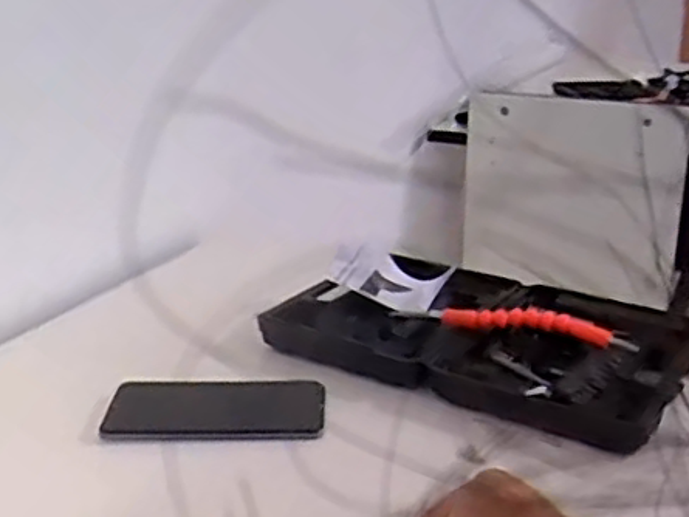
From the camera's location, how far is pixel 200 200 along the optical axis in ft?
4.990

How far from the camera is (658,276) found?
1.780 metres

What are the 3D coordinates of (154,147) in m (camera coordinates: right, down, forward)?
(-0.308, -0.179, 1.418)

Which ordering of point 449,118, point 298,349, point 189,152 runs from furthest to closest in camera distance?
1. point 449,118
2. point 189,152
3. point 298,349

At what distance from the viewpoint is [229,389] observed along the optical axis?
681 millimetres

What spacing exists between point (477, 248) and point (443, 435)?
1.073 m

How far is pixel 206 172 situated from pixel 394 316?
774mm

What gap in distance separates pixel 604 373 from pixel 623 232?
1075 mm

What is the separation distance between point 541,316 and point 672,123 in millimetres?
893

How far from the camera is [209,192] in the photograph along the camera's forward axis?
4.922 feet

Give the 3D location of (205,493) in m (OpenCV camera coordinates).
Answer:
(-0.096, 0.161, 0.602)

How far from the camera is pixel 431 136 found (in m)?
1.599

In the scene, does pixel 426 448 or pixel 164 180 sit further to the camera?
pixel 164 180

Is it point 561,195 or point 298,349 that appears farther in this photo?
point 561,195

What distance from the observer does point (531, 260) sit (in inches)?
66.83

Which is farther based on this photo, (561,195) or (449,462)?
(561,195)

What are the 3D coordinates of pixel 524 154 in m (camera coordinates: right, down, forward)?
(0.303, -0.176, 1.478)

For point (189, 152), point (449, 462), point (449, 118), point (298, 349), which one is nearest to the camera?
point (449, 462)

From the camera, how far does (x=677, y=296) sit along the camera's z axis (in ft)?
6.012

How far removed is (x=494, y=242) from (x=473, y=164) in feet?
0.687

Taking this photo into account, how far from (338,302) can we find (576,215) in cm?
93.2

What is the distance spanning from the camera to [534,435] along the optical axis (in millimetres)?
624

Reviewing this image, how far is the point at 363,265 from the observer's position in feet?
2.701
